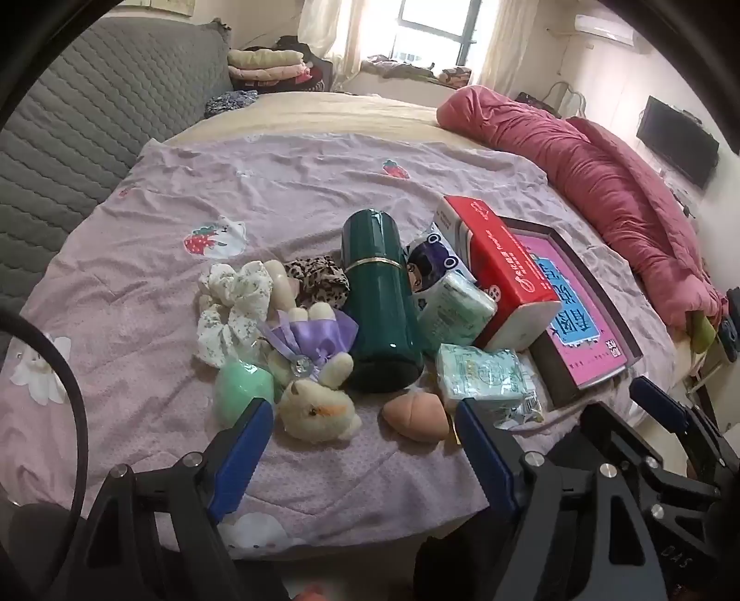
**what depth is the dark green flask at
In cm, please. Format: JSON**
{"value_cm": 22.3}

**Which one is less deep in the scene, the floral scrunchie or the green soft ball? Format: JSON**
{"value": "green soft ball"}

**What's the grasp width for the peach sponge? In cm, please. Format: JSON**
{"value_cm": 4.3}

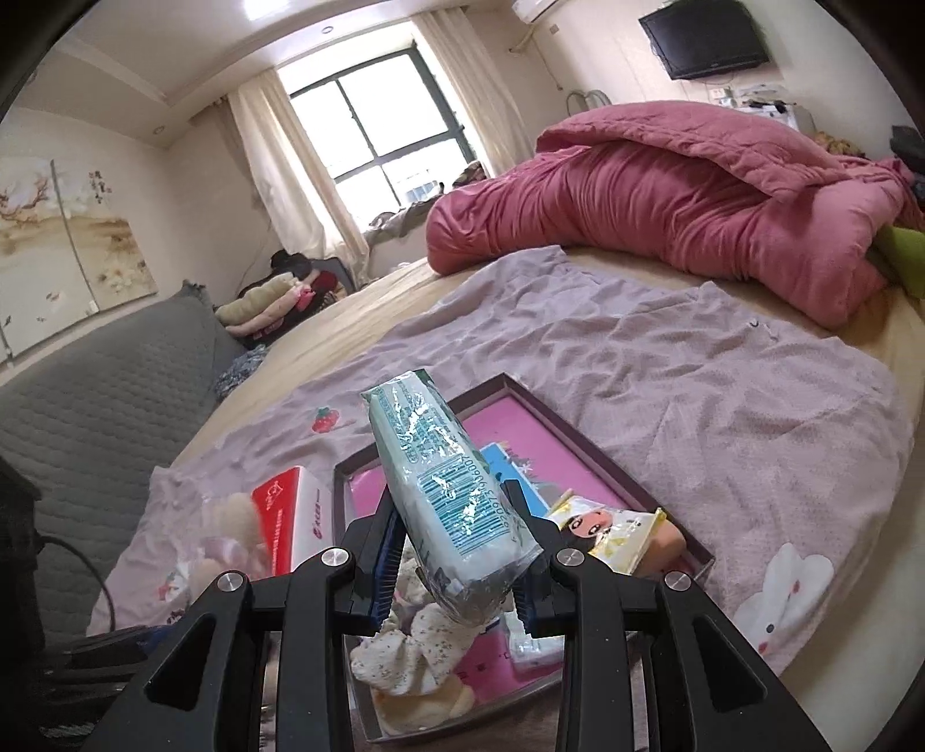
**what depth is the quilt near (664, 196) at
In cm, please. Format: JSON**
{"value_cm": 43.3}

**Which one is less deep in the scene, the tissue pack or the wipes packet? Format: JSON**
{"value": "tissue pack"}

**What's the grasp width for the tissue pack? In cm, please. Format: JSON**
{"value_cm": 2.6}

